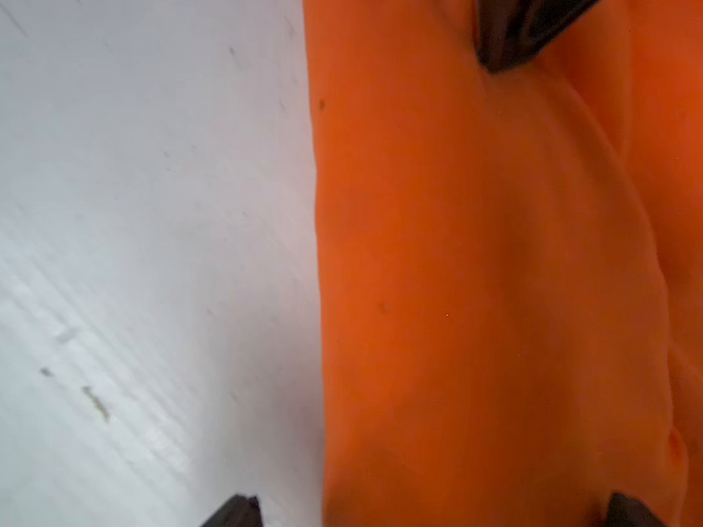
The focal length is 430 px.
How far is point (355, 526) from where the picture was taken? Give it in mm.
It's about 94 millimetres away.
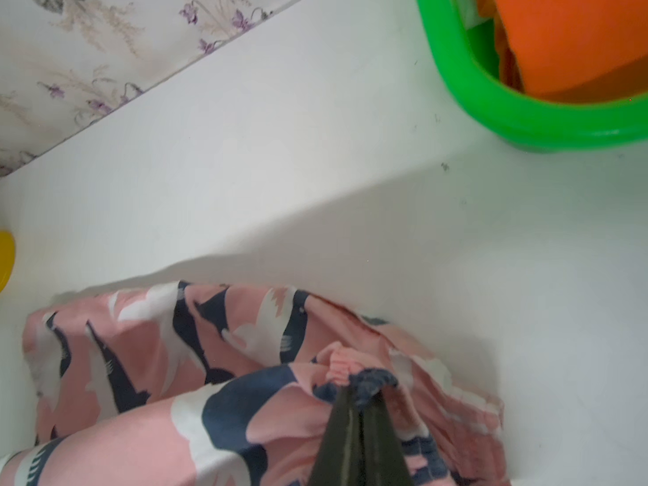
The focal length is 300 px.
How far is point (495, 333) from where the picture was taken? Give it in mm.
It's about 185 millimetres away.
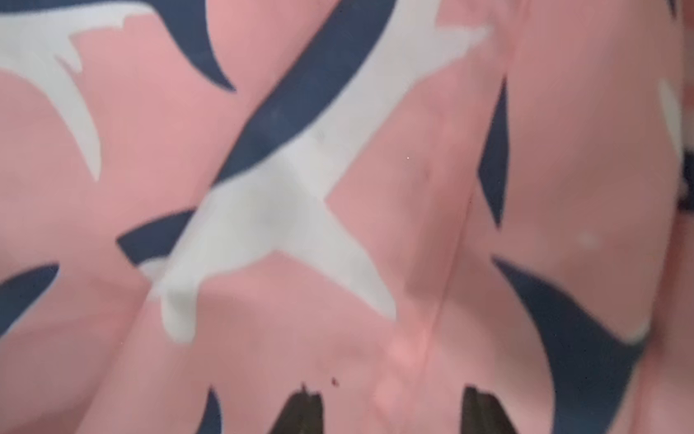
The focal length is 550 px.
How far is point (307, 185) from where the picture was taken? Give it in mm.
It's about 139 millimetres away.
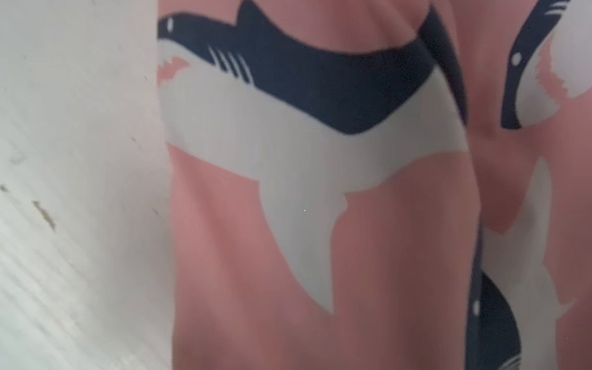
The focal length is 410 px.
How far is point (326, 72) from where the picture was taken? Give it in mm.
It's about 95 millimetres away.
